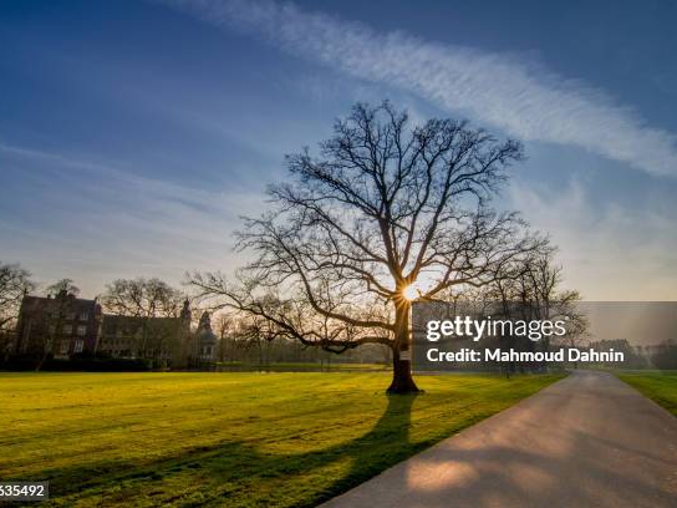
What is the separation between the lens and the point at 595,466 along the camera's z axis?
23.8 feet

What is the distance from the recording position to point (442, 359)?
65.8 m

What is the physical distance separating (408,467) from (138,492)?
4056 millimetres

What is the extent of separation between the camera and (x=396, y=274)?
2237 centimetres

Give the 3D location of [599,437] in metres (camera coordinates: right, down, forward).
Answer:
(6.11, 4.31, 9.97)

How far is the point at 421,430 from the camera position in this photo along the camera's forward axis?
1074cm

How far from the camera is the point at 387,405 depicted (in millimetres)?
16345

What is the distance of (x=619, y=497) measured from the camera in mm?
5661

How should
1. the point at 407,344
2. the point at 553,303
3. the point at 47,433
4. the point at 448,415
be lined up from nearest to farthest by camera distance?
the point at 47,433, the point at 448,415, the point at 407,344, the point at 553,303

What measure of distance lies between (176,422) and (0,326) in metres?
65.1

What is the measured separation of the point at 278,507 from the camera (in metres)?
5.24

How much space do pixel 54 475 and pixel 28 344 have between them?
7472 cm

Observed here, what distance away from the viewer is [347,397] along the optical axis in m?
19.3

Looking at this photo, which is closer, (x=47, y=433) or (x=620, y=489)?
(x=620, y=489)

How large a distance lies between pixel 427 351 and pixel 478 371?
26.1ft

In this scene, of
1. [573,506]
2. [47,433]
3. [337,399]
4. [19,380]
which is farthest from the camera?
[19,380]

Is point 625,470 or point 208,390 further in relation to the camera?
point 208,390

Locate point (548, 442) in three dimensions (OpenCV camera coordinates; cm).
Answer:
(458, 412, 929)

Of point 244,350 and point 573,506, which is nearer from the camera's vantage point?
point 573,506

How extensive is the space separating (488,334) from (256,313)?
3064cm

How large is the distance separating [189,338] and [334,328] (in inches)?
2516

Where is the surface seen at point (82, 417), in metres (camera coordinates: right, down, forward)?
(-7.64, 4.91, 12.92)

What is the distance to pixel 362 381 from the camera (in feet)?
107
